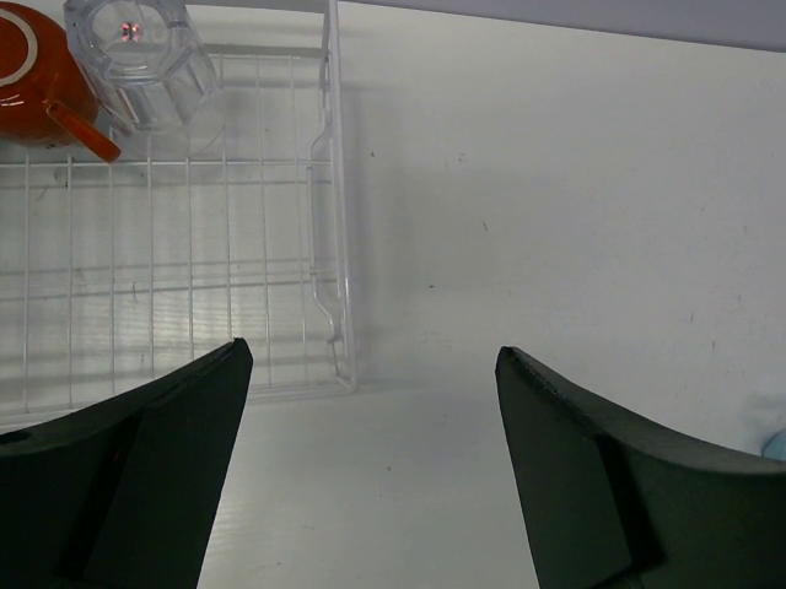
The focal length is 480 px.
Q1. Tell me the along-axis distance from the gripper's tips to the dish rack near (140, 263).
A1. 7.0 in

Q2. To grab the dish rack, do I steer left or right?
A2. Left

